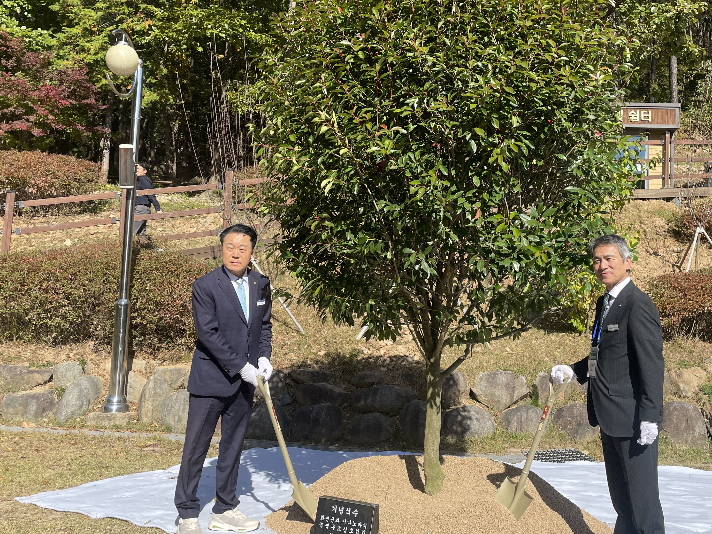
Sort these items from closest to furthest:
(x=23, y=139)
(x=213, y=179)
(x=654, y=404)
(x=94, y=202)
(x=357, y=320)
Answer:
(x=654, y=404)
(x=357, y=320)
(x=213, y=179)
(x=94, y=202)
(x=23, y=139)

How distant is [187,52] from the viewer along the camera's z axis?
64.4ft

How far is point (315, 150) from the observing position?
431 cm

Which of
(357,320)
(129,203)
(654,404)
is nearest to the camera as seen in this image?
(654,404)

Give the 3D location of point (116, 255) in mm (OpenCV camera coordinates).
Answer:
(-3190, -157, 9380)

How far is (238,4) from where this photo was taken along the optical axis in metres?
23.2

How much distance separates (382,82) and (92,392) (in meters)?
6.06

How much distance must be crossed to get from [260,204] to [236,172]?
6251mm

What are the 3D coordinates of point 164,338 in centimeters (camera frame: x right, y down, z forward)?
(-248, 92, 912)

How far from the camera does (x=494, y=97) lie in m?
3.90

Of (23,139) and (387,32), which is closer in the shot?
(387,32)

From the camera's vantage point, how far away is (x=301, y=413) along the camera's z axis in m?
7.80

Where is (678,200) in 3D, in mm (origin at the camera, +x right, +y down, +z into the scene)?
(6244, -1293, 12869)

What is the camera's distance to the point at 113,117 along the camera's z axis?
25769 millimetres

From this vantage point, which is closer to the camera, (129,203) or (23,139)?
(129,203)

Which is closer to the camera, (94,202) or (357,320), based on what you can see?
(357,320)

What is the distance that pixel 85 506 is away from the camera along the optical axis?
208 inches

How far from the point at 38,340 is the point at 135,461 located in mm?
3531

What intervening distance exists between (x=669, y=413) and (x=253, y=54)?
213 inches

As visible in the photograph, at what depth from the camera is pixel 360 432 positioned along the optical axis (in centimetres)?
758

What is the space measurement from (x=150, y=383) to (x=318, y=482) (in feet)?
11.9

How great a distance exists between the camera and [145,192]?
1201 centimetres

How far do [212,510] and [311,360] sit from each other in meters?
3.89
